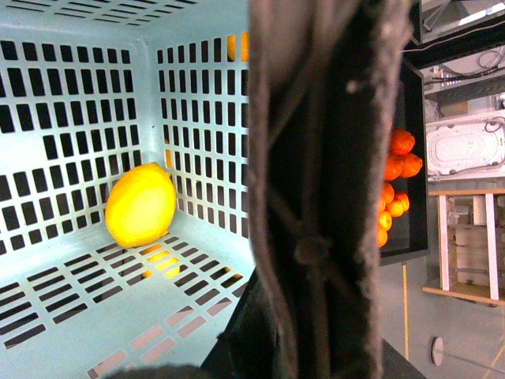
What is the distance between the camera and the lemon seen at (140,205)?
28.9 cm
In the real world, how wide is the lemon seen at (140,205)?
6.9 cm
